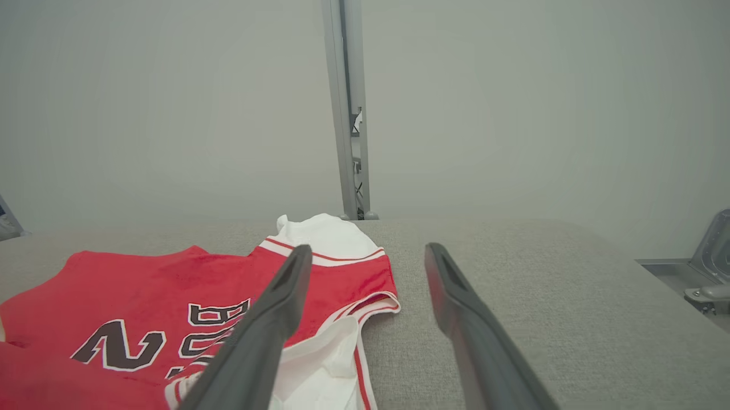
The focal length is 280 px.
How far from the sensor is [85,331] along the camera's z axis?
0.801 ft

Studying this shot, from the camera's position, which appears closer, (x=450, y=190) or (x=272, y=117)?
(x=272, y=117)

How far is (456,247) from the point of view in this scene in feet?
1.16

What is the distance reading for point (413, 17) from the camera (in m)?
0.54

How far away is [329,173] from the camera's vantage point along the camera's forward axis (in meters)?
0.70

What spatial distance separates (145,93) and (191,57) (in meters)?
0.14

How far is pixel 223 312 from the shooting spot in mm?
259

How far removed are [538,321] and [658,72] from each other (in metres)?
0.68

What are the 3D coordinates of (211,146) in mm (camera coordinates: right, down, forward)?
(-366, -196, 666)

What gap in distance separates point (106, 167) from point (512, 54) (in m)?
0.98

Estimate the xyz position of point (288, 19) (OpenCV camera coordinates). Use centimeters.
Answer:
(-14.9, -41.4, 54.4)

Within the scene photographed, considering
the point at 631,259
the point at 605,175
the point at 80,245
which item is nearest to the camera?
the point at 631,259

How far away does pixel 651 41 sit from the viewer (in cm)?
52.2

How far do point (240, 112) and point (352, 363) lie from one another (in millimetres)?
631

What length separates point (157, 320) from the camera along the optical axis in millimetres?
251

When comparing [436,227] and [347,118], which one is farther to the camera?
[347,118]

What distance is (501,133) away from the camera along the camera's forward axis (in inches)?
24.80

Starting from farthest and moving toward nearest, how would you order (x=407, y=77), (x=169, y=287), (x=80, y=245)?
1. (x=407, y=77)
2. (x=80, y=245)
3. (x=169, y=287)

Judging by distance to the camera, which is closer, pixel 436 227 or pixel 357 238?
pixel 357 238

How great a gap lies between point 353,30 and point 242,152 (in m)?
0.37

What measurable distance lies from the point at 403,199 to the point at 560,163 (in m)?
0.38

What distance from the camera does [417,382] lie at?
0.651 feet

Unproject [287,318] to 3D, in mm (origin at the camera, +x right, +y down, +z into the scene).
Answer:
(-22, 25, 79)
